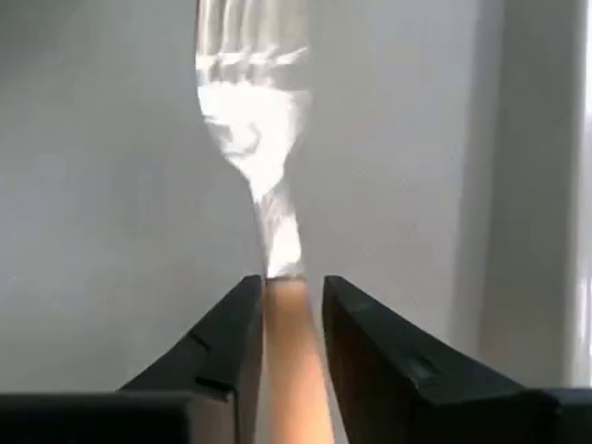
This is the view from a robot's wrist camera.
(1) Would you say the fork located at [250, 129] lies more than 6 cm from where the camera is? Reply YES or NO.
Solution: YES
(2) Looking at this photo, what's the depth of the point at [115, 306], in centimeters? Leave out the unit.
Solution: 12.5
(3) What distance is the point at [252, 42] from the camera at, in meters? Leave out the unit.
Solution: 0.144
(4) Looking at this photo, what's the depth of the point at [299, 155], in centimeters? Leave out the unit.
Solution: 14.6
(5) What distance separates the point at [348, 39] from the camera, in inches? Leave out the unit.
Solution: 6.2
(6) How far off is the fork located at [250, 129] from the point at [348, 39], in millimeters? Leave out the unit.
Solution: 51
